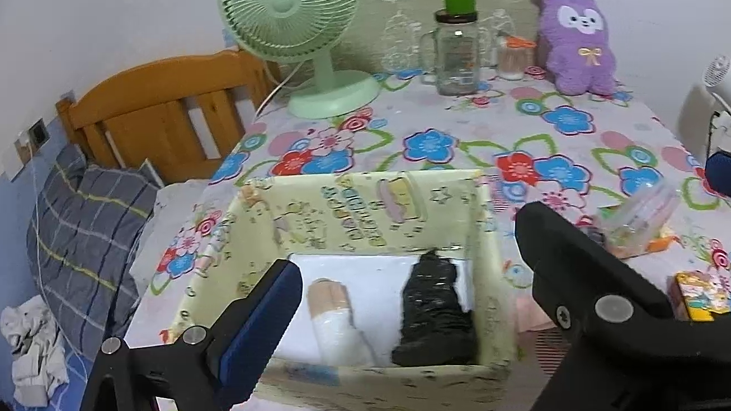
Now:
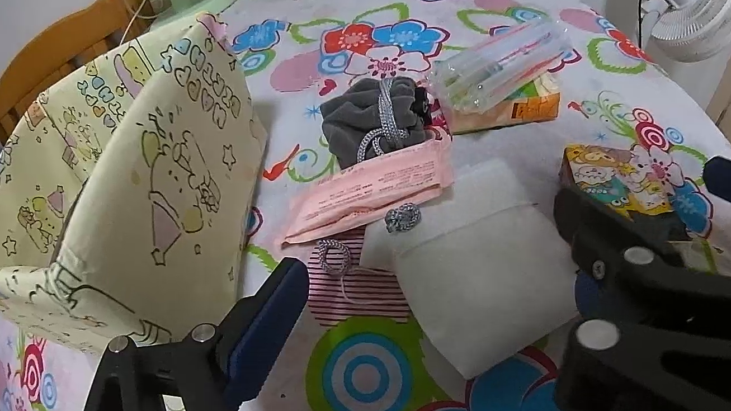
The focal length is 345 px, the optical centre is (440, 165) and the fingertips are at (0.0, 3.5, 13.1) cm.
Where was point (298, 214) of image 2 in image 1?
[535, 315]
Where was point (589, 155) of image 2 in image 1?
[689, 279]
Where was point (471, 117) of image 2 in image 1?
[624, 251]
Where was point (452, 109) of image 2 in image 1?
[615, 246]
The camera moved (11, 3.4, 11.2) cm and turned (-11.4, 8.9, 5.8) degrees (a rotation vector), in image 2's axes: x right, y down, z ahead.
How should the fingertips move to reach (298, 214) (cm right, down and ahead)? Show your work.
Match in image 1: (535, 315)
Lens distortion: too large to triangulate
Estimated depth ≈ 15.2 cm
Right of the camera ≈ -6.7 cm
Down from the camera ≈ 2.3 cm
From the fingertips = (right, down, depth) − fingertips = (-6.7, 2.3, 15.2) − (0.0, 3.5, 13.1) = (-6.7, -1.2, 2.1) cm
Between the fingers? no
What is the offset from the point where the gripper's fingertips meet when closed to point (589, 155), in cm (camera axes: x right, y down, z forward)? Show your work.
Match in image 1: (689, 279)
Lens distortion: too large to triangulate
Estimated depth ≈ 16.3 cm
Right of the camera ≈ 7.5 cm
Down from the camera ≈ -0.5 cm
From the fingertips = (right, down, depth) − fingertips = (7.5, -0.5, 16.3) − (0.0, 3.5, 13.1) = (7.5, -4.0, 3.2) cm
Between the fingers? no
